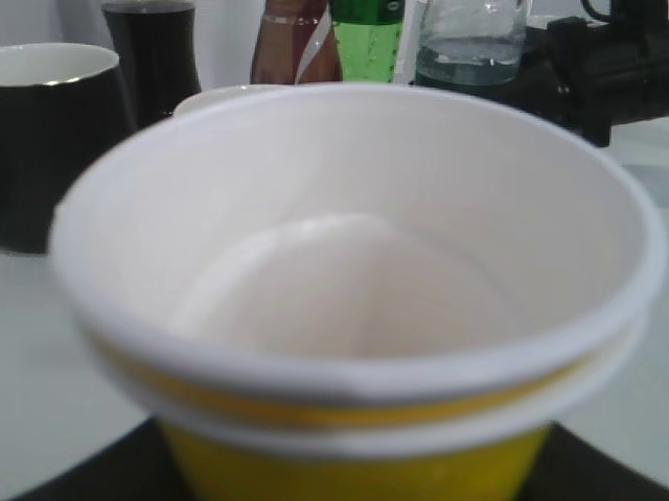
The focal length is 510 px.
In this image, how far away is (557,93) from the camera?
329 millimetres

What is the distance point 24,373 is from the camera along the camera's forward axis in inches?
7.76

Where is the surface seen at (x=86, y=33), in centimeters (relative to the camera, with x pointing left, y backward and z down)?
(19.2, -40.2, -15.5)

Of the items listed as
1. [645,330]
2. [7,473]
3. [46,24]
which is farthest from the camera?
[46,24]

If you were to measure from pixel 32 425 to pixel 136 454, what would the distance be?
0.14 m

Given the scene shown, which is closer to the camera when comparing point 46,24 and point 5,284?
point 5,284

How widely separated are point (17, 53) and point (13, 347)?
16.6cm

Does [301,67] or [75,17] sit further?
[75,17]

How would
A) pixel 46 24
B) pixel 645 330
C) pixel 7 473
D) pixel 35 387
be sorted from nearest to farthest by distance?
pixel 7 473 → pixel 35 387 → pixel 645 330 → pixel 46 24

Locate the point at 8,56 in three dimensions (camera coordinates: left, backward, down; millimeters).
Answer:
(175, -278, -95)

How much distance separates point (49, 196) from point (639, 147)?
411 millimetres

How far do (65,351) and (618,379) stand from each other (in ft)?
0.71

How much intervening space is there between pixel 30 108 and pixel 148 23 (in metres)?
0.12

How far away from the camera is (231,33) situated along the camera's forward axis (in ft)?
1.58

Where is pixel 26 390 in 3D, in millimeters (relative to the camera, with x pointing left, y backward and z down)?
(113, -190, 58)

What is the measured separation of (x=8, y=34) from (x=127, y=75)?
0.10m

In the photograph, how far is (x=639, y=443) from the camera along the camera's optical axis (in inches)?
6.93

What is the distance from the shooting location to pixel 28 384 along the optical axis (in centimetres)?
19.2

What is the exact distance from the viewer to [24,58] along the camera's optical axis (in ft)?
0.93

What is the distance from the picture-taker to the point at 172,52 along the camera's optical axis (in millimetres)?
341

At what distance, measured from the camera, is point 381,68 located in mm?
370

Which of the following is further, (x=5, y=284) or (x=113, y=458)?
(x=5, y=284)

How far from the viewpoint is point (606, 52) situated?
0.32 metres
